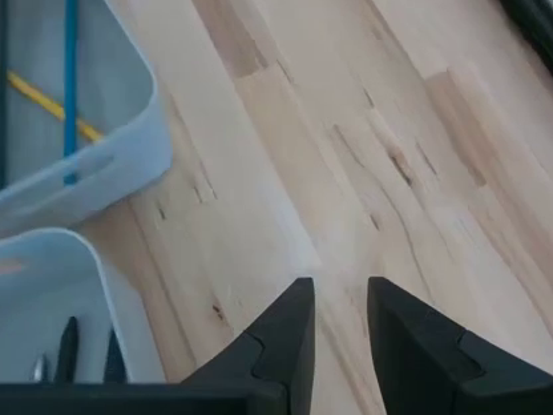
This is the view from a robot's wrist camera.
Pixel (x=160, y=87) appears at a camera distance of 0.321 meters.
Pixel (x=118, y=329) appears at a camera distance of 0.193 meters.
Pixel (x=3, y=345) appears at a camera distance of 0.264 meters.
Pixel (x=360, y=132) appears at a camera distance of 0.311 meters.
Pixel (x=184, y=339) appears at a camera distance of 0.268 meters.
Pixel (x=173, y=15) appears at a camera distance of 0.339 meters.
